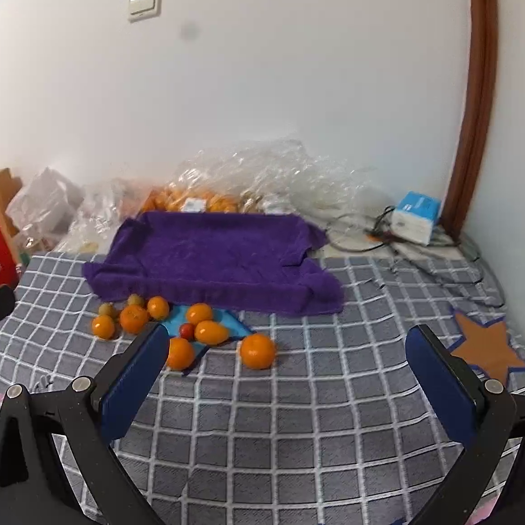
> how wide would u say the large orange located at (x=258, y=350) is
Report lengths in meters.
0.041
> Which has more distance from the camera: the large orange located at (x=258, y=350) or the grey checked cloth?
large orange
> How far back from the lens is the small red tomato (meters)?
0.319
